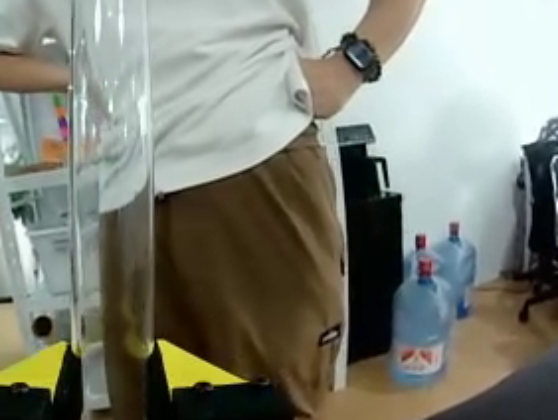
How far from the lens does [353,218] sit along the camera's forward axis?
1.653 meters

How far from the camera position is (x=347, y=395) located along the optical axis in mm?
1518

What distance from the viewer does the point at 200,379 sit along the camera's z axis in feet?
0.286

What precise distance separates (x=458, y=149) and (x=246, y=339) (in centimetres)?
188.6

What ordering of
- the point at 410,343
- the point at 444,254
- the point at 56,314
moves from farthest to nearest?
the point at 444,254, the point at 410,343, the point at 56,314

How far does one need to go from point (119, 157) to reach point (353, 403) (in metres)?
1.592

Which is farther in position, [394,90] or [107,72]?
[394,90]

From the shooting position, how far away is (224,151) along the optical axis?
49.6cm

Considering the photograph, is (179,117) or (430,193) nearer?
(179,117)

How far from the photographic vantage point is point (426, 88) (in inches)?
77.48

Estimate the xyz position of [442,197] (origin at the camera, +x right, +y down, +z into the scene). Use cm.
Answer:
(86.6, -5.6, 206.6)

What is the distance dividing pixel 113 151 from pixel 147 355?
5.0cm

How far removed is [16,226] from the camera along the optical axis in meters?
1.217

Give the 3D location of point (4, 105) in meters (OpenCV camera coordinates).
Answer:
(-1.077, -0.431, 1.382)

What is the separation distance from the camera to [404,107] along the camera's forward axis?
1.954 meters

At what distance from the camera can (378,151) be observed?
1952 millimetres

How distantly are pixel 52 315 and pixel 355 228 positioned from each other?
1164mm

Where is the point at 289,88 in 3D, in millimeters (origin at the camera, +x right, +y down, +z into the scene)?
(20, -154, 528)

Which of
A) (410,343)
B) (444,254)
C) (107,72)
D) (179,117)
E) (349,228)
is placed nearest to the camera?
(107,72)

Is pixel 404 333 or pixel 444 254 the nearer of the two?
pixel 404 333

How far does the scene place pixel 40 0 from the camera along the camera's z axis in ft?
1.685

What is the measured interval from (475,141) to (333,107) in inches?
71.70

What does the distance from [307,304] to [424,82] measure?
1753mm
